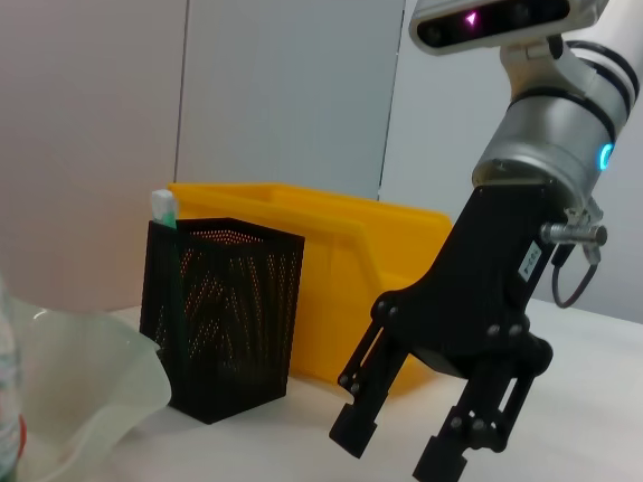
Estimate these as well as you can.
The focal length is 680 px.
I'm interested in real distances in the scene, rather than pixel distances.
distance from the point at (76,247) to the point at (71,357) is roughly 19 cm
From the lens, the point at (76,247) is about 56 cm away.
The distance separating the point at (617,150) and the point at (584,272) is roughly 16 cm.
